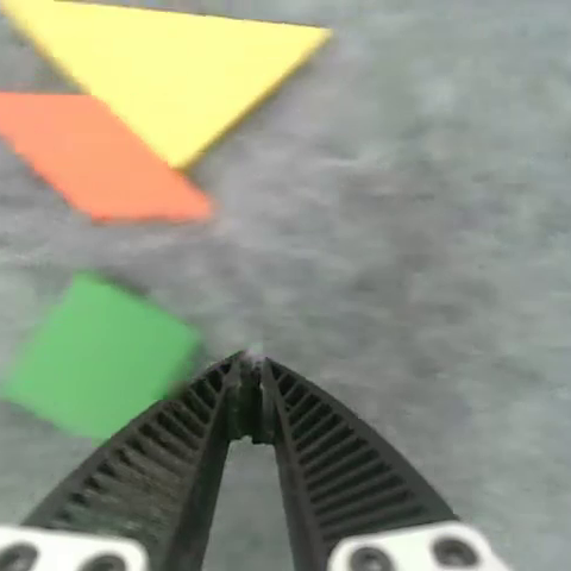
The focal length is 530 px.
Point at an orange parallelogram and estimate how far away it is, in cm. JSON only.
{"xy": [87, 156], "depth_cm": 14.8}
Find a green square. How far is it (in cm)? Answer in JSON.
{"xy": [96, 350], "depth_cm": 13.3}
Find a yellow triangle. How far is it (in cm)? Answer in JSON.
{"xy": [168, 64], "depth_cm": 16.0}
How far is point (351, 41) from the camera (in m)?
0.177
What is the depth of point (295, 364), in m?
0.151
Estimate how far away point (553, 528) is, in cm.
15.8
